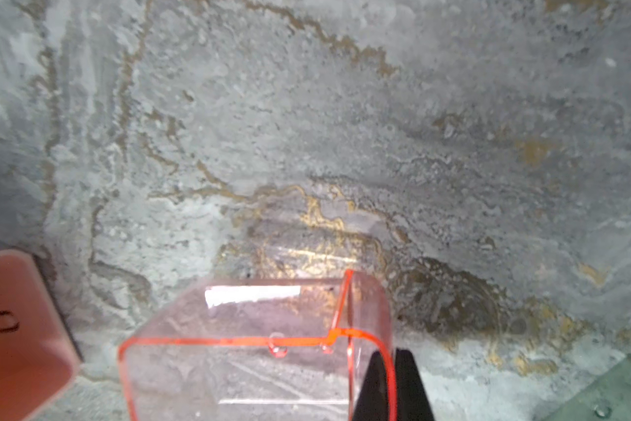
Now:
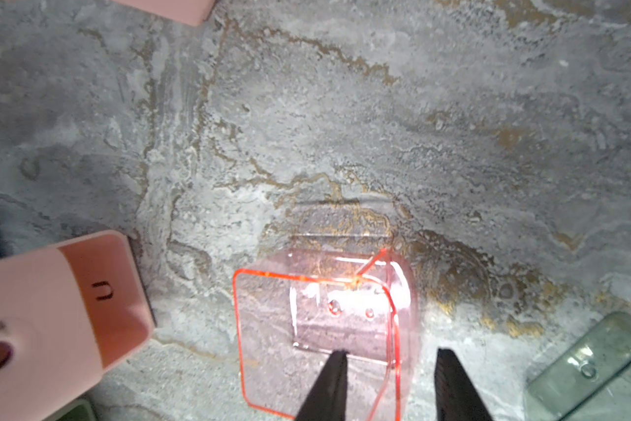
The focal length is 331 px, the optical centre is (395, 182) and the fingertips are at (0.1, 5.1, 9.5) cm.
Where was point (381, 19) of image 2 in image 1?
out of view
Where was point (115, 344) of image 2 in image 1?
[27, 391]
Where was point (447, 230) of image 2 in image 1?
[452, 258]
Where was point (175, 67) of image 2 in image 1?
[82, 33]
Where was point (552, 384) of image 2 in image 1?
out of view
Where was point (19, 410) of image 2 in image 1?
out of view
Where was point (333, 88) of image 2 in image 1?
[310, 76]
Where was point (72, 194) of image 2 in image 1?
out of view
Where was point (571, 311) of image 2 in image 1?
[590, 348]
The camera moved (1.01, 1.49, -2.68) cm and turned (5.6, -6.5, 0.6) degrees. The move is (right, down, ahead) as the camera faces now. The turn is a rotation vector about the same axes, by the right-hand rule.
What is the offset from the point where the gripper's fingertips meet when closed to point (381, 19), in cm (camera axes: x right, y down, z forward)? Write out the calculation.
Same point in image 1: out of view, so can't triangulate
Estimated depth ≈ 12.0 cm
Right of the camera ≈ -0.5 cm
Down from the camera ≈ -5.5 cm
From the fingertips = (right, down, depth) − fingertips = (-0.5, -5.5, 12.0) − (0.1, 5.1, 9.5) = (-0.6, -10.6, 2.5) cm
Between the fingers? no
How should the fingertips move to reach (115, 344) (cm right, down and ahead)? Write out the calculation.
Same point in image 1: (27, 391)
Lens distortion: small
With the camera's turn undone = (27, 391) rotated by (-5.6, 6.5, -0.6) degrees = (84, 416)
Parallax in y = 416 − 344 = 72 px
Pixels from centre = 416 − 182 = 234 px
Depth = (focal length × move down − pixels from centre × move ahead) / parallax = (331 × 1.49 − 234 × (-2.68)) / 72 = (493.19 − (-627.12)) / 72 = 1120.31 / 72 = 15.6 cm
Right of the camera ≈ -13.2 cm
Down from the camera ≈ 7.2 cm
From the fingertips = (right, down, depth) − fingertips = (-13.2, 7.2, 15.6) − (0.1, 5.1, 9.5) = (-13.3, 2.1, 6.1) cm
Between the fingers? no
